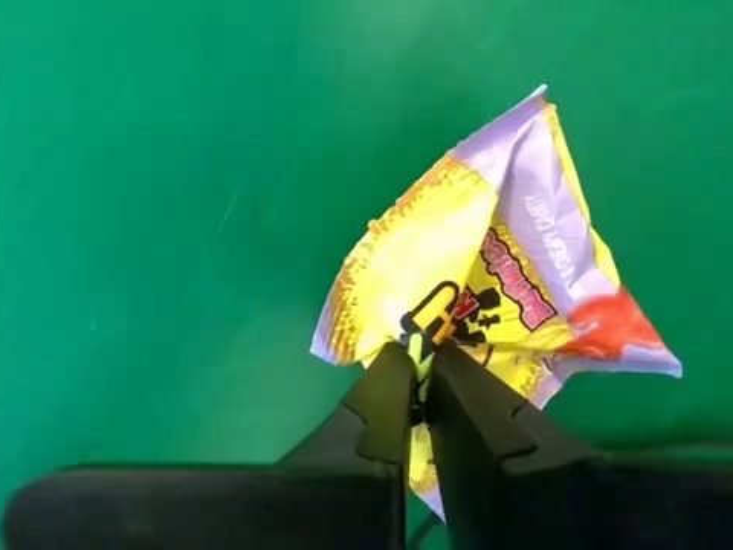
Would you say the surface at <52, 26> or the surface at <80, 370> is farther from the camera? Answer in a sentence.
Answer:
Out of the surface at <52, 26> and the surface at <80, 370>, the one further from the camera is the surface at <80, 370>.
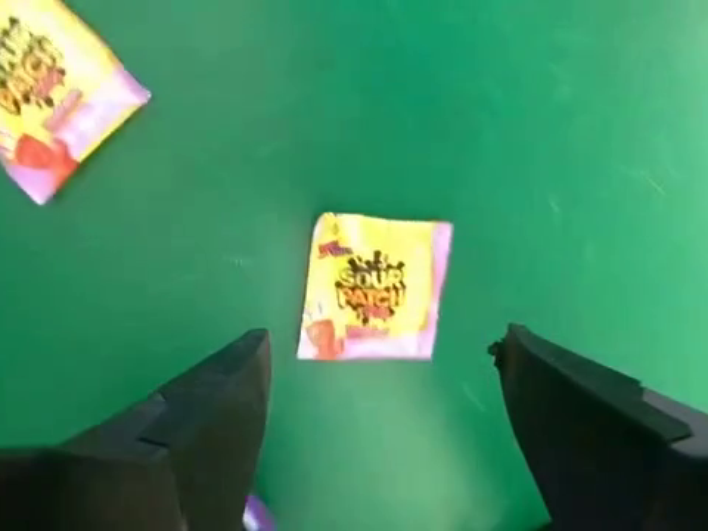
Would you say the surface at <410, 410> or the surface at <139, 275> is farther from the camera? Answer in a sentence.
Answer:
Out of the surface at <410, 410> and the surface at <139, 275>, the one further from the camera is the surface at <410, 410>.
